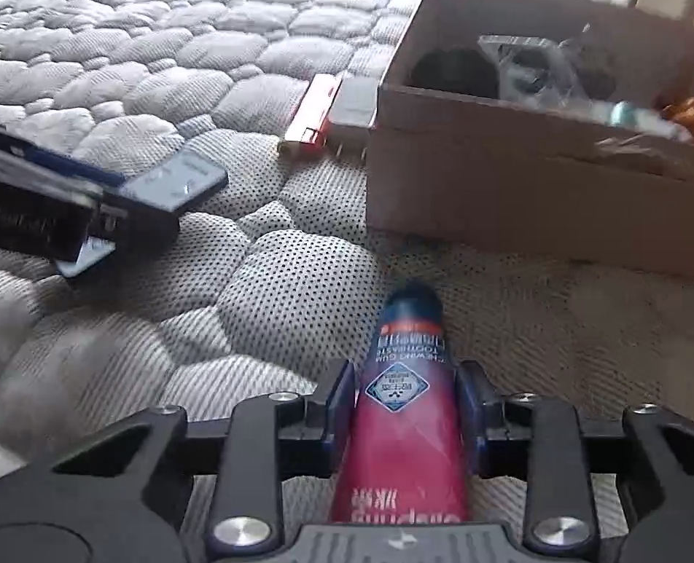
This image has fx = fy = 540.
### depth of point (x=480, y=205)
Approximately 8.6 inches

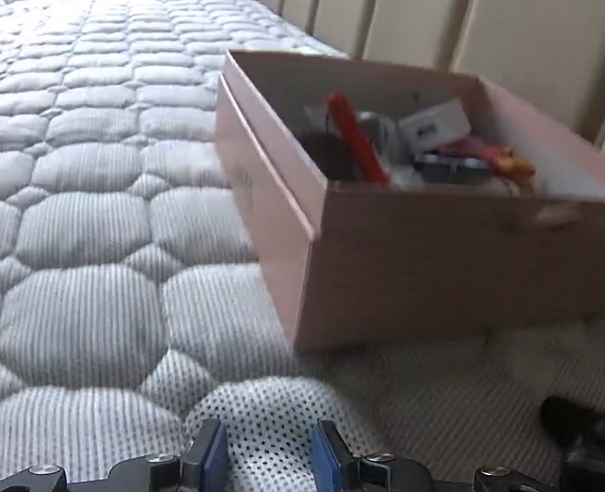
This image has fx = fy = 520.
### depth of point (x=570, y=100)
Approximately 12.4 inches

